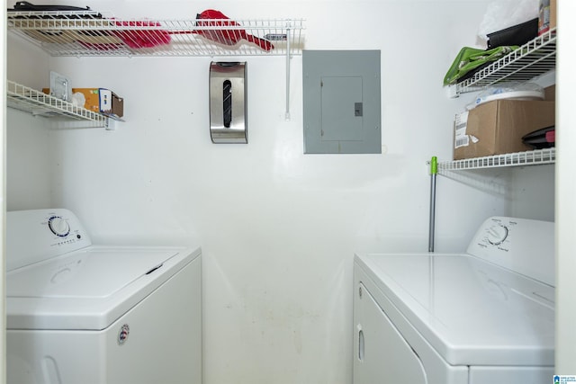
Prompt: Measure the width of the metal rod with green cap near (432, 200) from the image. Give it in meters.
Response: 0.02

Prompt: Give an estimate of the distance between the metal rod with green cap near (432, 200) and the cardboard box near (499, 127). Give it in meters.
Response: 0.44

